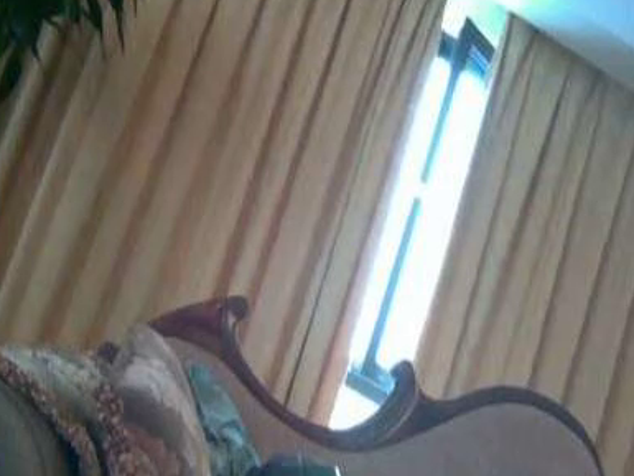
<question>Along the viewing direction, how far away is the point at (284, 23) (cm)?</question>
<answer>249 cm.</answer>
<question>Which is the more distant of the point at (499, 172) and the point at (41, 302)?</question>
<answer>The point at (499, 172).</answer>
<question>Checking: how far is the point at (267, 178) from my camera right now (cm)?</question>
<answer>236 cm.</answer>
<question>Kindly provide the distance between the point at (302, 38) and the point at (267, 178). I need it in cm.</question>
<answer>52 cm.</answer>
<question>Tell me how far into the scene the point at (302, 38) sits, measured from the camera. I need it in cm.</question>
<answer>250 cm.</answer>
